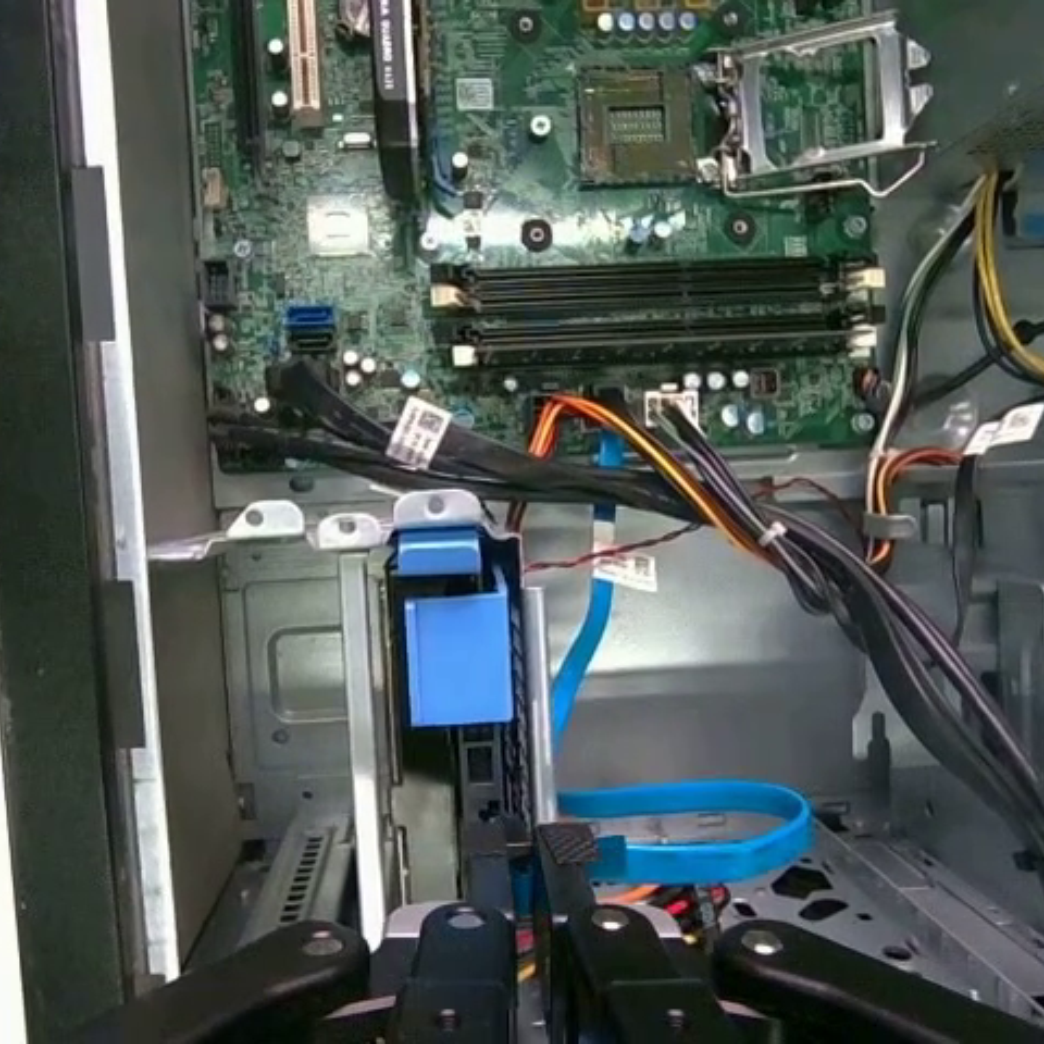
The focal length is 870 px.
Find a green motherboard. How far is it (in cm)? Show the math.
Location: (542, 249)
Endpoints: (201, 224), (868, 224)
Span in the image = 868 - 201 = 667 px
Real span: about 24.3 cm
Distance from the camera = focal length * real span / span in the image = 870 * 24.3 / 667 = 31.7 cm
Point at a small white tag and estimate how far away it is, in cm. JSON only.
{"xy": [420, 429], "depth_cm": 24.2}
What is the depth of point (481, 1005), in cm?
9.3
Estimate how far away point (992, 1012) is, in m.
0.094
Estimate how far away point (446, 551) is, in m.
0.170
